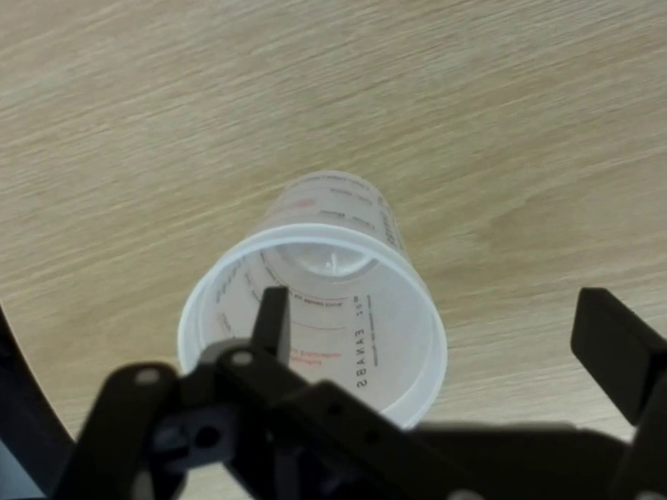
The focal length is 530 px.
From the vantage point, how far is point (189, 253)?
0.28m

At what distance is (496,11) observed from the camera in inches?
9.02

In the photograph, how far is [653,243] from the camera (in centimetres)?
27.1

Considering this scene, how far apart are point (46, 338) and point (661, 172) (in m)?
0.34

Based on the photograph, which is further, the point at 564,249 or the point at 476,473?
the point at 564,249

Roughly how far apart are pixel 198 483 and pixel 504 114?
294 millimetres

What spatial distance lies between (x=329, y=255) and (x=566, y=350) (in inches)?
5.80

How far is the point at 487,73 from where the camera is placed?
24.0 centimetres

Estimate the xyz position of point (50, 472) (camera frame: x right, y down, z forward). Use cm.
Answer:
(-65.4, 51.7, 122.4)

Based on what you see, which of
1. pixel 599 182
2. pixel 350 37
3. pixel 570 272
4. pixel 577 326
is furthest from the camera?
pixel 570 272

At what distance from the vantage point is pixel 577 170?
0.26m

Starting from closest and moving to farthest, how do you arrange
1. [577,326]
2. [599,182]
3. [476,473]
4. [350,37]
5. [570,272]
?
1. [476,473]
2. [577,326]
3. [350,37]
4. [599,182]
5. [570,272]

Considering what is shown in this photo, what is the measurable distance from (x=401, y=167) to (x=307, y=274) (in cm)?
7.2

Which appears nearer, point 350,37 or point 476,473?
point 476,473

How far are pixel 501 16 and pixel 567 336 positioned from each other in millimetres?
174

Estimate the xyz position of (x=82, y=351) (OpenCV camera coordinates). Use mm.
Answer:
(-148, 60, 312)

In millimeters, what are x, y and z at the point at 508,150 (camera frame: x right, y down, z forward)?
(84, -48, 255)

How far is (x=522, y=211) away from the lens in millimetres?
267

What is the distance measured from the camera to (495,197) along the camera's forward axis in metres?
0.27

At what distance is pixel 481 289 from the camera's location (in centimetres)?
28.7

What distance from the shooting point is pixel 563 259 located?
27.7cm

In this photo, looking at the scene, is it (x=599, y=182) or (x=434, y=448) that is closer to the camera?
(x=434, y=448)

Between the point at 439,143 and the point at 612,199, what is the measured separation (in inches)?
3.59
